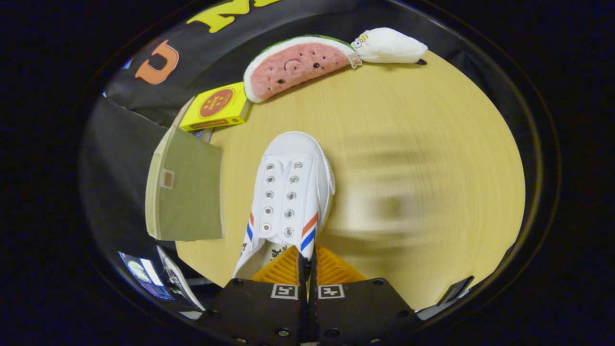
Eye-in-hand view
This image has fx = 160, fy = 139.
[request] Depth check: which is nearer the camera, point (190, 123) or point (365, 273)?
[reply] point (365, 273)
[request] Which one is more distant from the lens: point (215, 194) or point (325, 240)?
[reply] point (215, 194)
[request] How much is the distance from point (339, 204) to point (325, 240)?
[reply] about 0.07 meters
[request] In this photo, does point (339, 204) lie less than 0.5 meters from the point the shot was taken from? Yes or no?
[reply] yes
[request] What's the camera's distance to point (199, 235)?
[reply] about 0.23 meters
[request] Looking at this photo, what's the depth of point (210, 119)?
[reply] about 0.31 meters
